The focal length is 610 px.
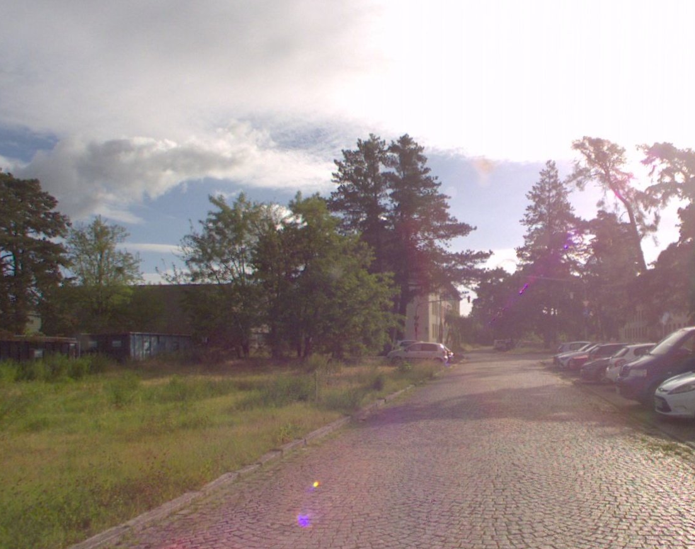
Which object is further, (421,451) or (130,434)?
(130,434)

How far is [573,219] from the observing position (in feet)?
245

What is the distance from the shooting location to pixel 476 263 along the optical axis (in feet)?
188

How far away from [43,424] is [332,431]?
5.07 metres

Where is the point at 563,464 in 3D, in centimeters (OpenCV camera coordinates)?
(258, 222, 677)

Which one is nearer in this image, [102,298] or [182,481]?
[182,481]

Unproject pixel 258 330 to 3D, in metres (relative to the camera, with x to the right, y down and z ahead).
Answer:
(-4.85, 3.35, 37.74)

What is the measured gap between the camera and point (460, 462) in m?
7.34

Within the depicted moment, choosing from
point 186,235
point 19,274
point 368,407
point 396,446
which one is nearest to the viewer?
point 396,446

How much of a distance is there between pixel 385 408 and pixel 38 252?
64.5m

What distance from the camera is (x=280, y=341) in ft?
118

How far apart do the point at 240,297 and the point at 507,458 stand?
28.9 m

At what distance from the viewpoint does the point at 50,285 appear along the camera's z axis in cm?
7728

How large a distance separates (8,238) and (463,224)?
43249 millimetres

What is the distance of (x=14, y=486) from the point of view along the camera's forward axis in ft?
22.0

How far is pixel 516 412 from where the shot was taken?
41.5ft

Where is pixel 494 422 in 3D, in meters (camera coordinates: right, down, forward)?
(2.79, 2.73, 10.99)

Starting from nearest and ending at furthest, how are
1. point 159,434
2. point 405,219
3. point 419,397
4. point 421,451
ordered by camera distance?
1. point 421,451
2. point 159,434
3. point 419,397
4. point 405,219

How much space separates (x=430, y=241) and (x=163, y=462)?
55.0 m

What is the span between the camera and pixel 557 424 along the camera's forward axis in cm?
1067

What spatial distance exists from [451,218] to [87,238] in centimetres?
3602

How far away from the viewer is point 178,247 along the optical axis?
38.9m
